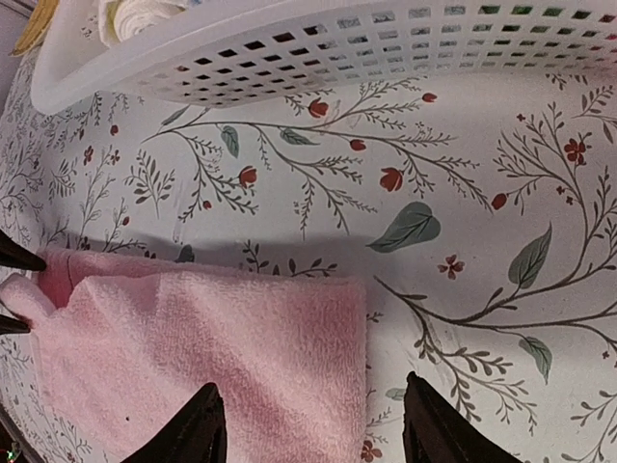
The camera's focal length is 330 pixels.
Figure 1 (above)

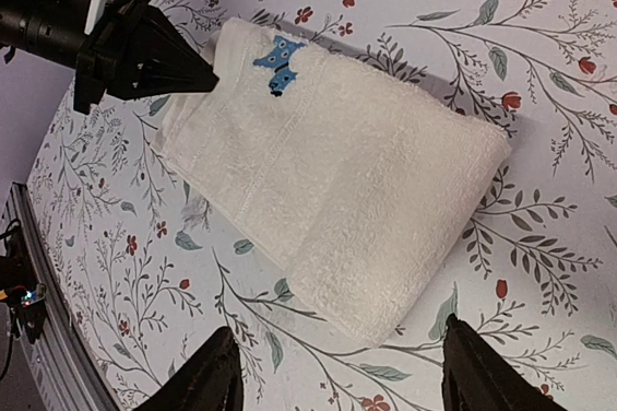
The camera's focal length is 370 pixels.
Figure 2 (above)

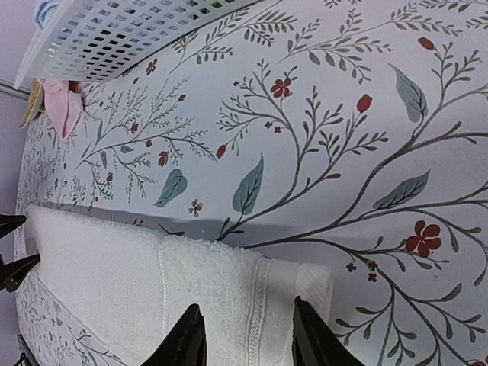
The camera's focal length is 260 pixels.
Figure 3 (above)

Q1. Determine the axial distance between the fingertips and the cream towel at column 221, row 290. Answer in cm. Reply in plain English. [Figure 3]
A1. Close to 2.4cm.

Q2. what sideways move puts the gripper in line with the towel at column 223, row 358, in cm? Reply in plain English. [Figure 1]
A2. Maybe 4.3cm left.

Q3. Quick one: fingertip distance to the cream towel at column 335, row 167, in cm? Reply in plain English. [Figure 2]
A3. 12.5cm away.

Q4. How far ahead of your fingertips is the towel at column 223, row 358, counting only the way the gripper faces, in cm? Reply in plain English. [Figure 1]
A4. Looks like 4.4cm.

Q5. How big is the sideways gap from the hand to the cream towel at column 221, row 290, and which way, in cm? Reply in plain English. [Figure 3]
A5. My estimate is 1.3cm left.

